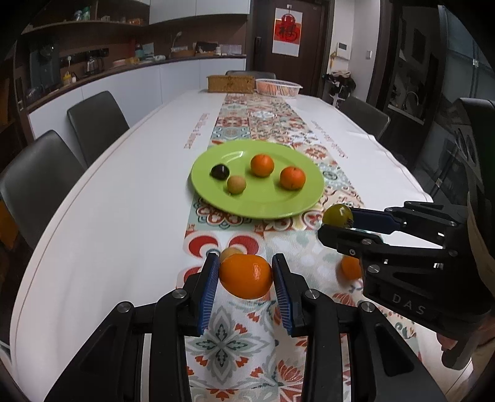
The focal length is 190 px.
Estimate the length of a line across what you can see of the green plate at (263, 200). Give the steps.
Physical span ~ 21.1 cm
Edge pixels: (191, 169), (322, 189)
Span in the image = sqrt((322 - 191)**2 + (189 - 169)**2) = 133 px
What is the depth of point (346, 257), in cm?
19.2
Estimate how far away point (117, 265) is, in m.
0.188
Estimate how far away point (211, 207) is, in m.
0.266
